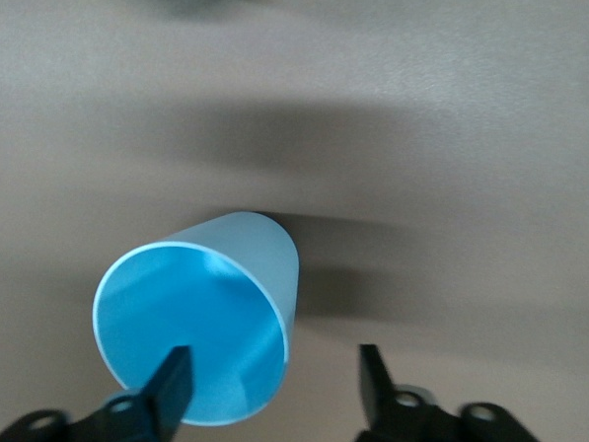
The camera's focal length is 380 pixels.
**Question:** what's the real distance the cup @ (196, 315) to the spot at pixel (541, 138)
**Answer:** 19.2 centimeters

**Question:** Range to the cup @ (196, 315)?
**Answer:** 20.3 centimeters

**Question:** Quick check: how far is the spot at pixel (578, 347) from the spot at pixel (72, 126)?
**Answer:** 30.5 centimeters

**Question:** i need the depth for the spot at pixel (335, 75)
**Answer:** 18.6 centimeters

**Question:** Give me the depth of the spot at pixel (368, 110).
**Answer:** 18.8 centimeters

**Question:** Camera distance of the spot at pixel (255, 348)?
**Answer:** 18.5 centimeters

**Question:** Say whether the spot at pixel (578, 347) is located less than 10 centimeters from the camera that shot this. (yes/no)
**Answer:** no

